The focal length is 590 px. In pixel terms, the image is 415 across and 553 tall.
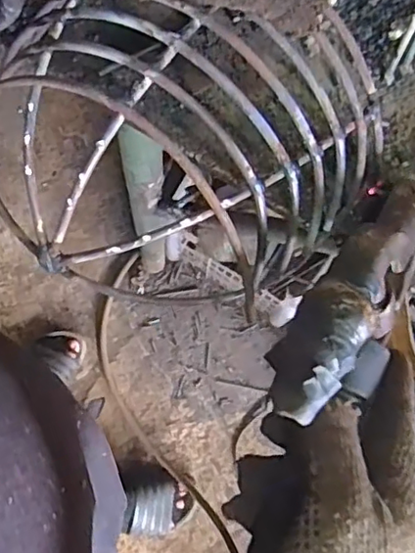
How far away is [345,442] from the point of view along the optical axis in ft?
0.974

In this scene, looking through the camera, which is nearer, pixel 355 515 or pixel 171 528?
pixel 355 515

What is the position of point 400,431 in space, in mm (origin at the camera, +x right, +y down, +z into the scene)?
(99, 79, 316)

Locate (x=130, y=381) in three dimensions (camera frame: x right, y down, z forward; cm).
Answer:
(-16.0, 21.5, 124.5)

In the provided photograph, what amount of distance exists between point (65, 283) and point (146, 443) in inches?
14.73

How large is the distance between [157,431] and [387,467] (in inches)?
38.27

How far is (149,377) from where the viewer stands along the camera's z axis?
49.09 inches

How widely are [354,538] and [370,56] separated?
31.2cm

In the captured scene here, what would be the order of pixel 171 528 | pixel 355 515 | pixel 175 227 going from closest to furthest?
pixel 355 515 → pixel 175 227 → pixel 171 528

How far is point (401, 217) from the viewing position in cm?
34.9

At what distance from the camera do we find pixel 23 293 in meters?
1.272

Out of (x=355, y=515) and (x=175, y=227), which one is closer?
(x=355, y=515)

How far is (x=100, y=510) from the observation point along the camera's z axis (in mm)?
427

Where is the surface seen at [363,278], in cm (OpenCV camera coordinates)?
(7.7, 0.0, 29.7)

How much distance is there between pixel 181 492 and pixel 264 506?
90.3cm

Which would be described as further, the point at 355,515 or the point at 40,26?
the point at 40,26

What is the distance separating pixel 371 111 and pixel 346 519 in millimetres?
218

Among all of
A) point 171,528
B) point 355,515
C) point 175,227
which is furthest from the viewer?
point 171,528

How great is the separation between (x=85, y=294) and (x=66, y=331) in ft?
0.288

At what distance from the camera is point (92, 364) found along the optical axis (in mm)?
1242

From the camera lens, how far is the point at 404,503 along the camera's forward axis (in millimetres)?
293

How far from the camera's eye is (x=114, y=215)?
1.298 m

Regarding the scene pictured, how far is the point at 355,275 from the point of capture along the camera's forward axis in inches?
11.77
